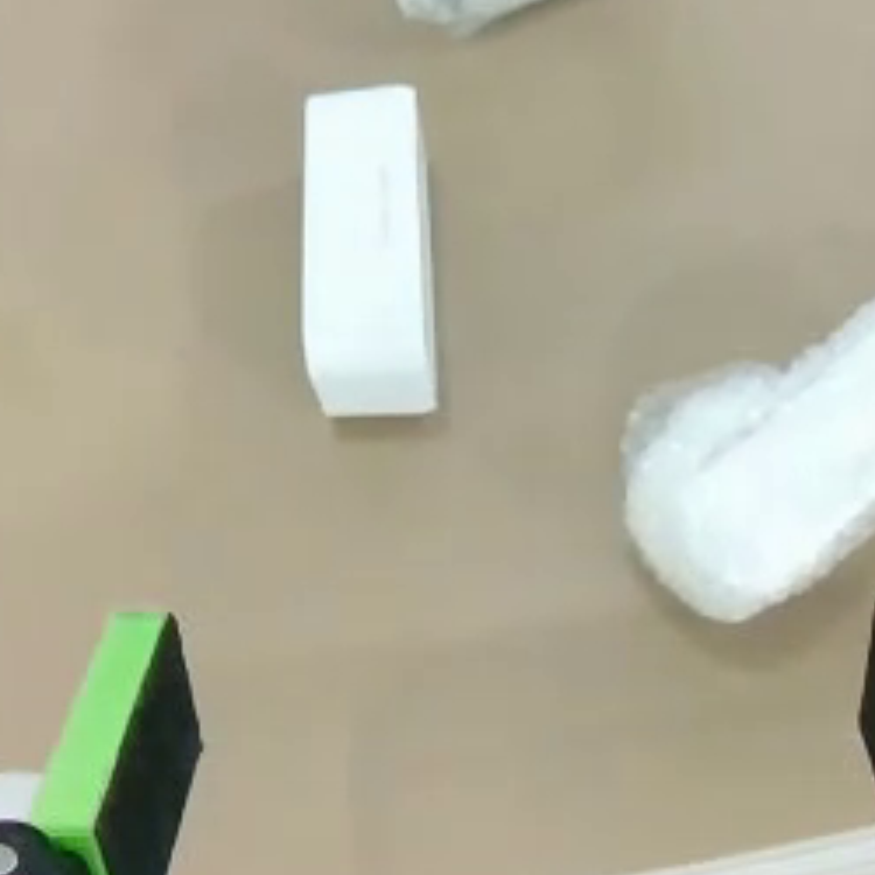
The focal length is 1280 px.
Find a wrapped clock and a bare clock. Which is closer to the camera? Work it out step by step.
Wrapped clock: pixel (820, 446), depth ~ 44.5 cm
Bare clock: pixel (372, 246), depth ~ 50.6 cm
Depths: 44.5 < 50.6
Answer: wrapped clock
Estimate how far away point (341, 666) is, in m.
0.494
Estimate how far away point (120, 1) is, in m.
0.667
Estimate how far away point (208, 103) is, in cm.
63.1
